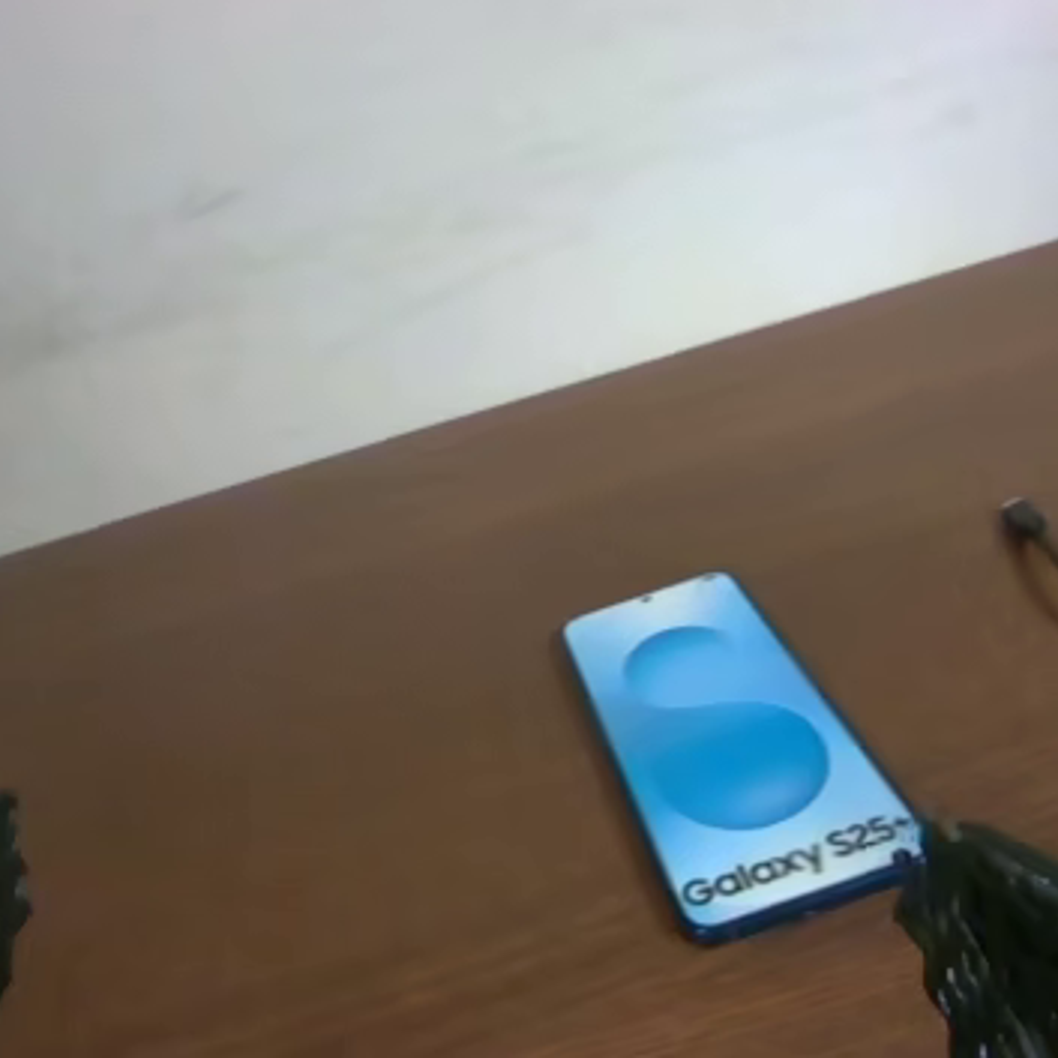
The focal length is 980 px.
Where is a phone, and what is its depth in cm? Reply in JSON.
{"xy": [771, 807], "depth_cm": 30.0}
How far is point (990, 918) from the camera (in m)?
0.087
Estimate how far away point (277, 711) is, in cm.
41.5
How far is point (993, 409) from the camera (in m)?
0.483
